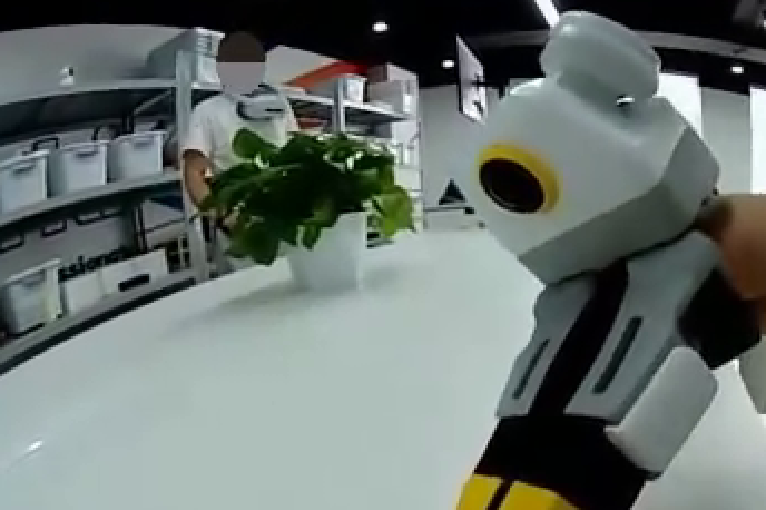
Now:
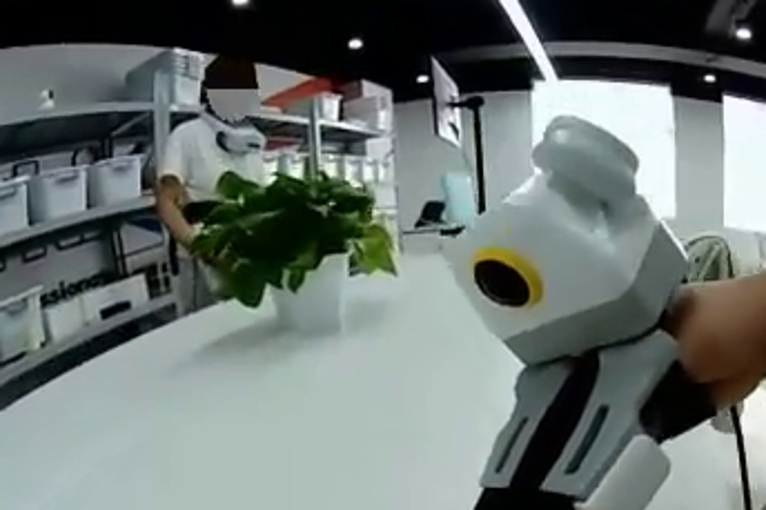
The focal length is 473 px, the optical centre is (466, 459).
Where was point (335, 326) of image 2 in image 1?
[352, 284]
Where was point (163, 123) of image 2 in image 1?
[185, 100]
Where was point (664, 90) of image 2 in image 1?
[692, 80]
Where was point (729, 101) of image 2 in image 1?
[756, 94]
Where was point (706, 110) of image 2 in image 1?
[734, 102]
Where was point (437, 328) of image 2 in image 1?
[457, 288]
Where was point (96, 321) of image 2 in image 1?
[115, 294]
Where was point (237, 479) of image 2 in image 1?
[232, 419]
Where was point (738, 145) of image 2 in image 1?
[765, 138]
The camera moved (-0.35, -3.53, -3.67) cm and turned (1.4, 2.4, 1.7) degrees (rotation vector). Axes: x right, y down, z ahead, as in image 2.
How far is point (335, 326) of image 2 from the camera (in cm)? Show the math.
In image 1: (352, 284)
Lens distortion: too large to triangulate
Depth by eye ~ 78.4 cm
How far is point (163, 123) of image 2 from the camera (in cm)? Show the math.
In image 1: (185, 100)
Lens distortion: too large to triangulate
Depth by eye ~ 154.4 cm
